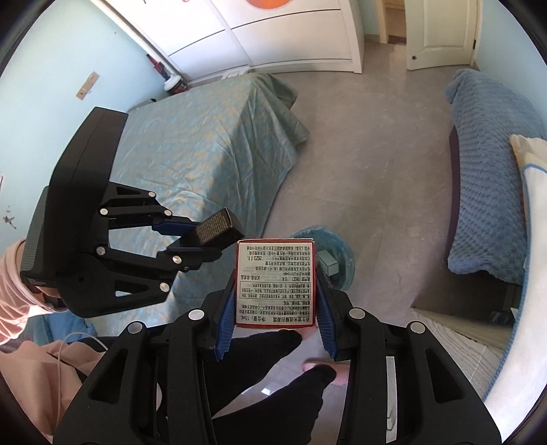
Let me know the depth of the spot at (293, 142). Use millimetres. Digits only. 921
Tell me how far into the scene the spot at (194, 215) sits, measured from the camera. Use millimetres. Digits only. 587
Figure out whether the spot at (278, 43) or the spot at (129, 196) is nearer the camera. spot at (129, 196)
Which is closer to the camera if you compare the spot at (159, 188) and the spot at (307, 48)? spot at (159, 188)
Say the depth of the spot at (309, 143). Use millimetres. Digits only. 1000
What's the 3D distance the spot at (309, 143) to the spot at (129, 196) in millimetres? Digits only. 980
